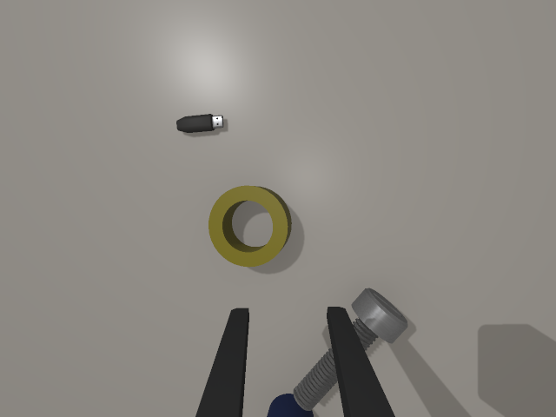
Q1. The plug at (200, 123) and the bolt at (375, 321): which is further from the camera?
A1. the plug

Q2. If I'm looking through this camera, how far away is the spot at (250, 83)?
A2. 20.1 centimeters

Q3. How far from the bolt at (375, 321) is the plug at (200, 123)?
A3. 16.0 centimeters

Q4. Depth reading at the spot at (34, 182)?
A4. 23.3 centimeters

